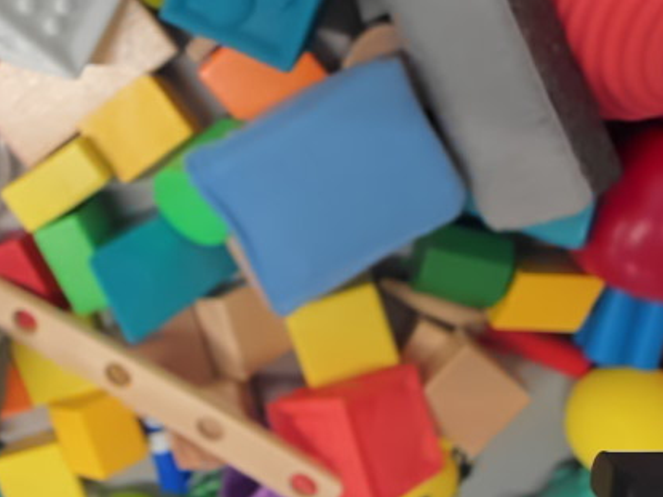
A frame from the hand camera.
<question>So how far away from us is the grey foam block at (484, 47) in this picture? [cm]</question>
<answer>30.8cm</answer>
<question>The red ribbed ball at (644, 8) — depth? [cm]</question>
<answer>30.0cm</answer>
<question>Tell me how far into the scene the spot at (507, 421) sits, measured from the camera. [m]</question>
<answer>0.401m</answer>
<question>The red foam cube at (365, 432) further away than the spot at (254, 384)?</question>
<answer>no</answer>
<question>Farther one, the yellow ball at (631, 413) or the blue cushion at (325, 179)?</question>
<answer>the yellow ball</answer>
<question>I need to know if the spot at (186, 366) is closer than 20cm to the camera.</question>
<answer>no</answer>
